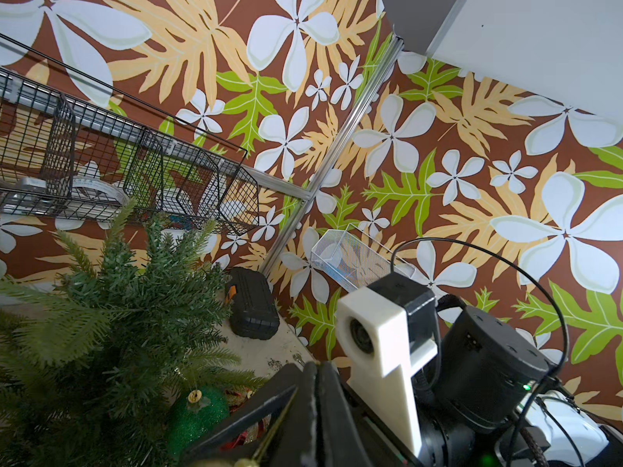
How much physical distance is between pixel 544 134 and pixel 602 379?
0.534 m

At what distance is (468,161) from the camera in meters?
0.715

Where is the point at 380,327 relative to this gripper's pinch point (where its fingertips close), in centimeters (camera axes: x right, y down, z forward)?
(2.9, -1.0, 2.2)

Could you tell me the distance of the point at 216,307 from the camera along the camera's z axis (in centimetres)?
32.7

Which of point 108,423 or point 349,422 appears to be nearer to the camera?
point 349,422

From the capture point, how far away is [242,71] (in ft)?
1.834

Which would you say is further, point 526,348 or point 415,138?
point 415,138

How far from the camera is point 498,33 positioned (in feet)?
2.288

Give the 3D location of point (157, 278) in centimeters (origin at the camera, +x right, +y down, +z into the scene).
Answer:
(-15.8, 4.3, 27.4)

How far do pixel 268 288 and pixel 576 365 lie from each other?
83.1 centimetres

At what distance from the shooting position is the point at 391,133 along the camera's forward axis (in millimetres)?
846

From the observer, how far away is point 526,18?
66.5cm

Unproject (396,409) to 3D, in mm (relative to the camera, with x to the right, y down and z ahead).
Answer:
(47, 90, 142)

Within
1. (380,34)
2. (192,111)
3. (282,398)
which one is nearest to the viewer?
(282,398)

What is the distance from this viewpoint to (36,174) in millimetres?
435

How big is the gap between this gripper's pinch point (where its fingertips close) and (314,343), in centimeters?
91.9

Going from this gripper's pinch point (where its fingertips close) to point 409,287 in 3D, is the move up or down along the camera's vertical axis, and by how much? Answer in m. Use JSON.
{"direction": "up", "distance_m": 0.022}

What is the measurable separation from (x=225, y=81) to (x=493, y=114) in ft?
2.252

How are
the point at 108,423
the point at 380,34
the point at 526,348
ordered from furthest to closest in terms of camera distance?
the point at 380,34, the point at 108,423, the point at 526,348

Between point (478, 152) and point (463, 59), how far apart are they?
270 mm

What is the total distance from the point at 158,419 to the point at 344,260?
70.9cm

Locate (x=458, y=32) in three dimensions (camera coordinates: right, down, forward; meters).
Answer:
(0.436, -0.555, 0.755)

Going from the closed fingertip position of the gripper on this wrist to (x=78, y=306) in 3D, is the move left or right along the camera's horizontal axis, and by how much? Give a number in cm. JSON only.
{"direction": "left", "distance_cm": 19.0}

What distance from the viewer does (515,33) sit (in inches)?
26.62

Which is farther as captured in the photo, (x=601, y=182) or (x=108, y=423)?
(x=601, y=182)

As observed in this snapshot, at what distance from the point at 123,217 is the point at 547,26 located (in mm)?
995

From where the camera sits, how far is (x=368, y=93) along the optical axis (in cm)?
87.8
